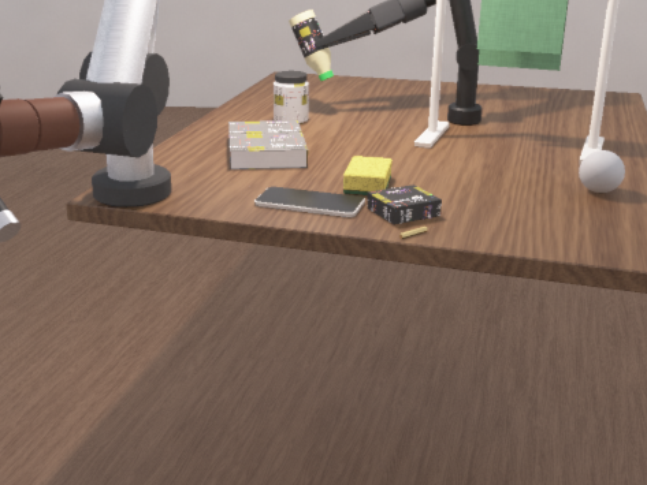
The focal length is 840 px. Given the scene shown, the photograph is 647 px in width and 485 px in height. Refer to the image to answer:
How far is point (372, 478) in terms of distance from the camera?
1.893 metres

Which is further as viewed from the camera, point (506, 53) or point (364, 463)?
point (364, 463)

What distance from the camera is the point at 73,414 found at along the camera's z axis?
2.071 metres

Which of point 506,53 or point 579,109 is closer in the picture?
point 506,53

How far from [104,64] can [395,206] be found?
452 millimetres

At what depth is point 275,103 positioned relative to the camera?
1.720 m

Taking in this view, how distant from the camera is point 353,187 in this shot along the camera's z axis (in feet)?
4.399

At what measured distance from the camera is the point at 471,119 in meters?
1.732

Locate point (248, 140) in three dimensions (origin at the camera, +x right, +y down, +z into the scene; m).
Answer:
(-0.135, -0.185, 1.505)

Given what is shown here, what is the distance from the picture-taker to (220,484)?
6.082 feet

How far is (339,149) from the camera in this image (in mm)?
1572

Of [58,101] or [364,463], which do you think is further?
[364,463]

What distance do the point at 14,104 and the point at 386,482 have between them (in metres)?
1.262

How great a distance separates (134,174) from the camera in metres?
1.279

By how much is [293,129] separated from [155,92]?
0.384 metres

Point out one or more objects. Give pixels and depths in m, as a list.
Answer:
- book (267, 145): 1.475 m
- box (404, 204): 1.231 m
- sponge (367, 175): 1.331 m
- jar (290, 96): 1.697 m

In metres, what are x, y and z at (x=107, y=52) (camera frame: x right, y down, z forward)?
(-0.288, -0.254, 1.102)

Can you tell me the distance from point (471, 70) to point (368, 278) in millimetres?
1242
